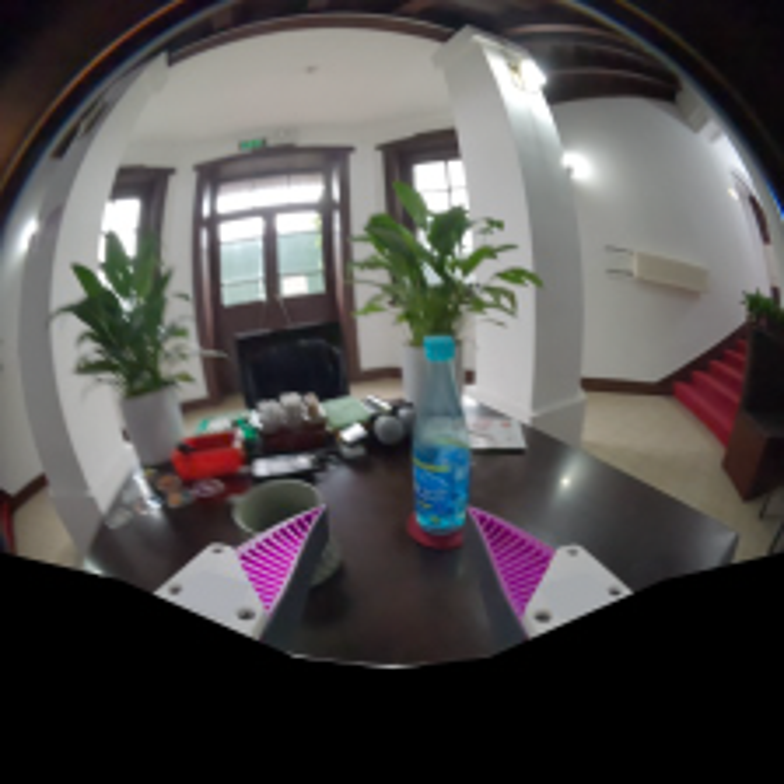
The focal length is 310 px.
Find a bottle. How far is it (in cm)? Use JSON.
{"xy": [442, 449], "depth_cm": 28.2}
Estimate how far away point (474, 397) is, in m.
1.64
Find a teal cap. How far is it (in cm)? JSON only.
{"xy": [435, 348], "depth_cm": 27.2}
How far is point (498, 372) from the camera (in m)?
1.45
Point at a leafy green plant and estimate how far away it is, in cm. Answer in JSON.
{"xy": [442, 306], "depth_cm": 67.0}
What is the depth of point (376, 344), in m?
3.57
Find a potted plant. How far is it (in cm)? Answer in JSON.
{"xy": [134, 348], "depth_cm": 44.4}
